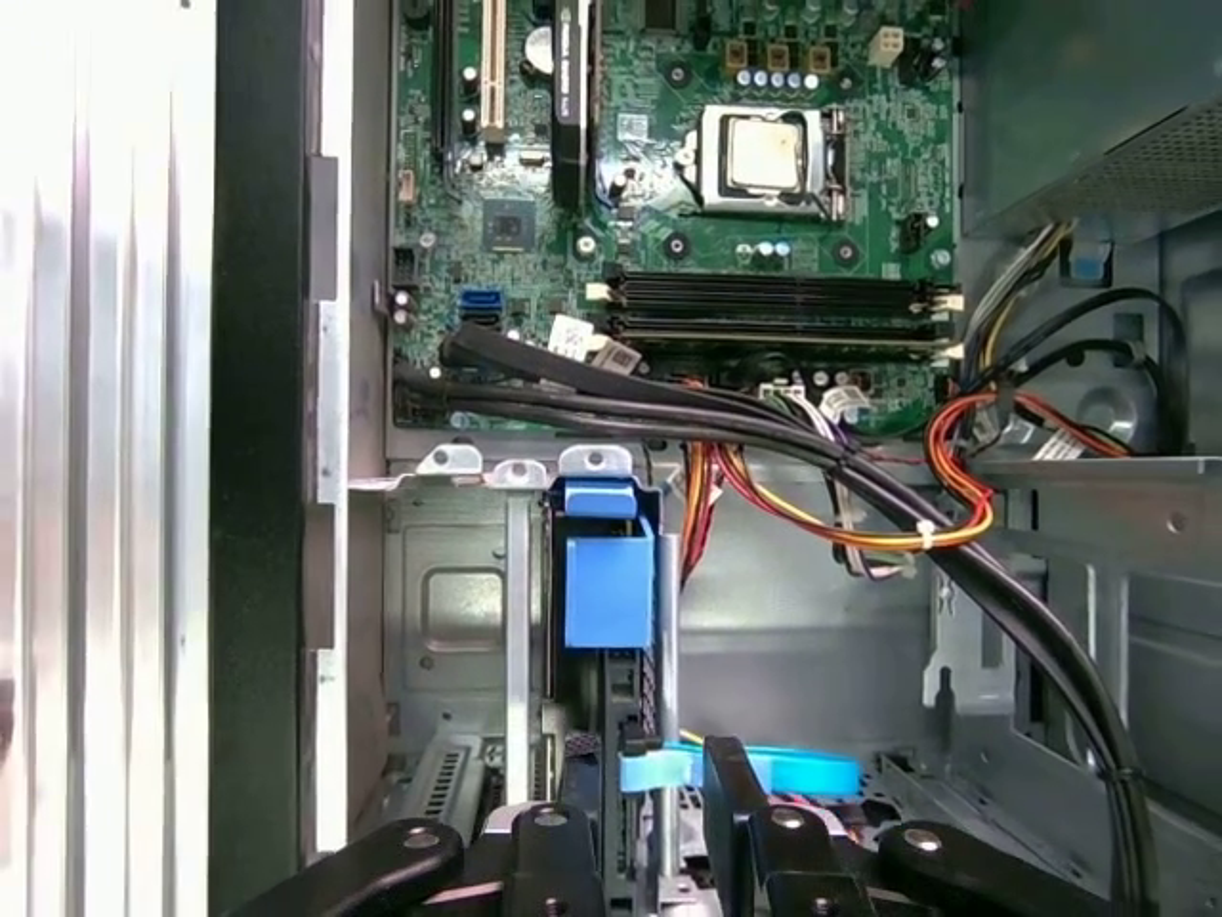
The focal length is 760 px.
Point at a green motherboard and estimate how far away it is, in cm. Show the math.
Position in the image: (485, 234)
Edge pixels: (394, 183), (955, 183)
Apparent size = 955 - 394 = 561 px
True size ≈ 24.7 cm
Depth = focal length * true size / apparent size = 760 * 24.7 / 561 = 33.5 cm
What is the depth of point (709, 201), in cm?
32.3
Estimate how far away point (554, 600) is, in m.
0.182
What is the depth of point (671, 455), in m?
0.293
